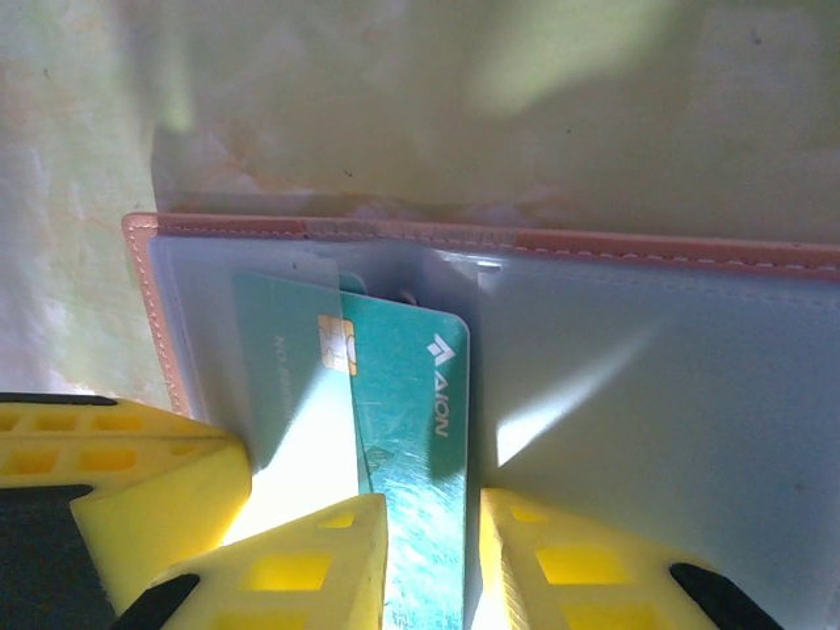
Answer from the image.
[request] An arm moving in from the image's right side grabs the first object it reaches horizontally. Which is it, the teal card at [415, 394] or the translucent pocket at [281, 355]?
a. the translucent pocket
b. the teal card
[reply] b. the teal card
[request] If the image were rotated 180 degrees, which side would the translucent pocket at [281, 355] be on, left or right?
a. right
b. left
[reply] a. right
